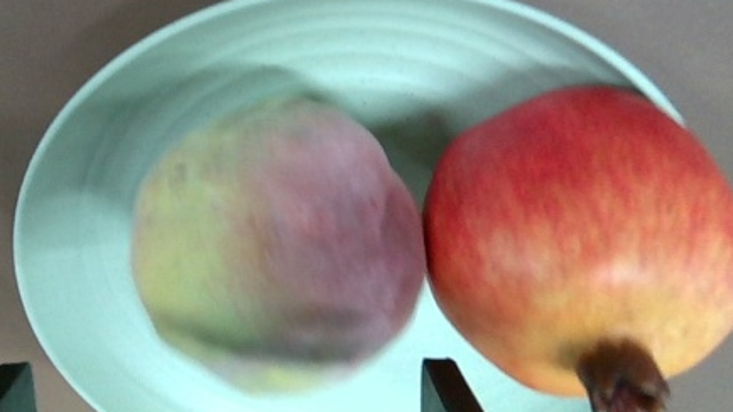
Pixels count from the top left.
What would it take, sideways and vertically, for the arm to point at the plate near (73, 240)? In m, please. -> left: 0.056 m, up: 0.019 m
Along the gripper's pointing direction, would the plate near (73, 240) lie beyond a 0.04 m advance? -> yes
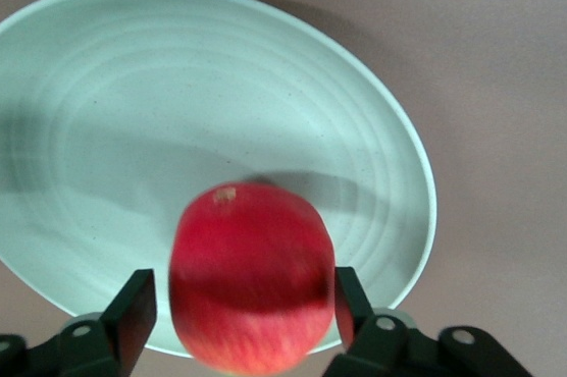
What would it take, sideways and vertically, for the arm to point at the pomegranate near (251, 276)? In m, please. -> right: 0.004 m, up: 0.021 m
